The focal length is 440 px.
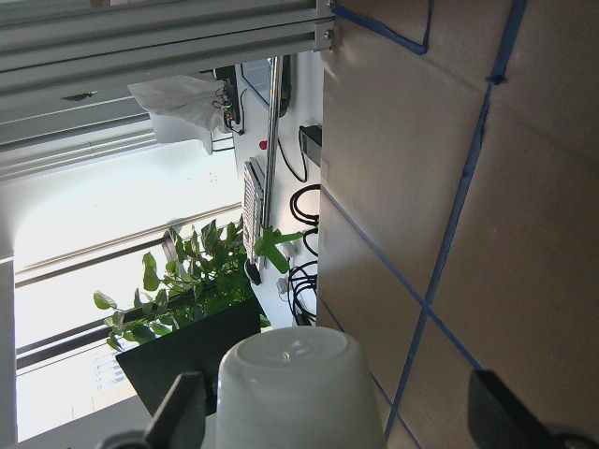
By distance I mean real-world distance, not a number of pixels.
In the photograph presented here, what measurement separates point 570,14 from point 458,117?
0.110 metres

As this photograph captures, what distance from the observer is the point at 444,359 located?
0.468 m

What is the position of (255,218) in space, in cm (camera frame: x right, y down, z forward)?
(-12.8, -1.7, 120.3)

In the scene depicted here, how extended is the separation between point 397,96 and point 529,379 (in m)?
0.269

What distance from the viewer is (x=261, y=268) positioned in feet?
4.836

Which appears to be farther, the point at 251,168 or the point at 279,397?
the point at 251,168

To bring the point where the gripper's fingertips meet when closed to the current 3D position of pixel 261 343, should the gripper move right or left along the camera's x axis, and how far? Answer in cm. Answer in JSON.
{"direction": "left", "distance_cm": 2.8}

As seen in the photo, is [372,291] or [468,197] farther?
[372,291]

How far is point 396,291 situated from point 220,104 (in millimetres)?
859

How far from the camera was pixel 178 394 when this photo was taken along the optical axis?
0.130m

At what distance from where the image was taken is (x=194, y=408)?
13.2cm

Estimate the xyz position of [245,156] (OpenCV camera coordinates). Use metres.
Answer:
(-0.158, -0.193, 1.235)

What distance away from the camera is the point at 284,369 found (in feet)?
0.520

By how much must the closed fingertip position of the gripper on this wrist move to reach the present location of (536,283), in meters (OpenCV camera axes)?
(0.161, -0.014, 0.160)

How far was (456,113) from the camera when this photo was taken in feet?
1.122

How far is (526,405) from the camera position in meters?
0.370

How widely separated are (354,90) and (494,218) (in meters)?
0.210

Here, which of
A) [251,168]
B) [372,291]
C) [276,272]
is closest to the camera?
[372,291]

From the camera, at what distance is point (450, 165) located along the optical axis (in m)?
0.366

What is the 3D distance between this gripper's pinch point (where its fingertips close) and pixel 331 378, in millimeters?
3

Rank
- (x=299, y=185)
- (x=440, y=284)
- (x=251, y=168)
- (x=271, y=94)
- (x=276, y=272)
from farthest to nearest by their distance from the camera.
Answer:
(x=276, y=272) → (x=251, y=168) → (x=299, y=185) → (x=271, y=94) → (x=440, y=284)

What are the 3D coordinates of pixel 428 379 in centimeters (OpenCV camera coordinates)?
(14.9, 18.2, 51.1)

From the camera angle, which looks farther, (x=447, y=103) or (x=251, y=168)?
(x=251, y=168)

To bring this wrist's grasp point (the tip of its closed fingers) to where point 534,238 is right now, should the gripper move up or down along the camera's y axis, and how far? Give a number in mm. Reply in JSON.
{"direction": "up", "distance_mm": 47}

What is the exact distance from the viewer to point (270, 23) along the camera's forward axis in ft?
1.361

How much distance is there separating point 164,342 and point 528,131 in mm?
843

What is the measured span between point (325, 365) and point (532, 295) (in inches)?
9.25
